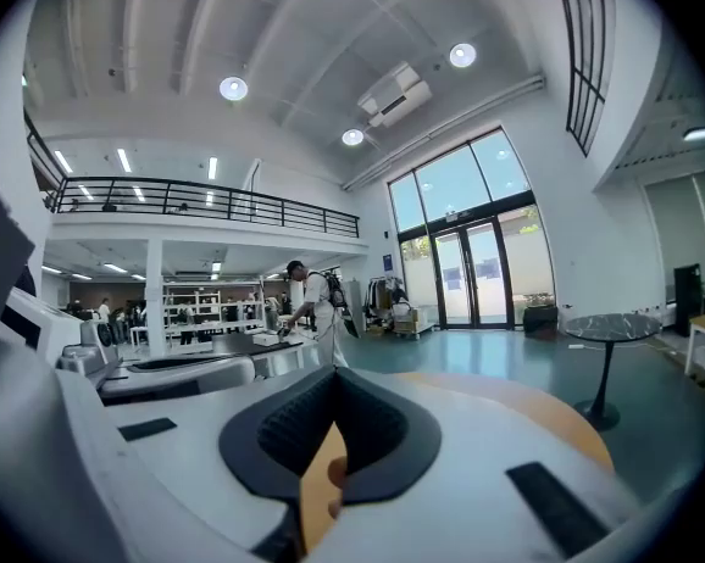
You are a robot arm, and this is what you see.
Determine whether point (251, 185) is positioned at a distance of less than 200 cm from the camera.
No.
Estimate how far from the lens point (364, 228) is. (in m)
Roughly 5.142 m.
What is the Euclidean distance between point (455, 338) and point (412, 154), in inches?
Roughly 162.0 in.
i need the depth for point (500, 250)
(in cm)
Roughly 297.1 cm.
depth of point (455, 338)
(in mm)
Roughly 3146 mm.
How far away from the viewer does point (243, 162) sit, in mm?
Roughly 3956 mm.
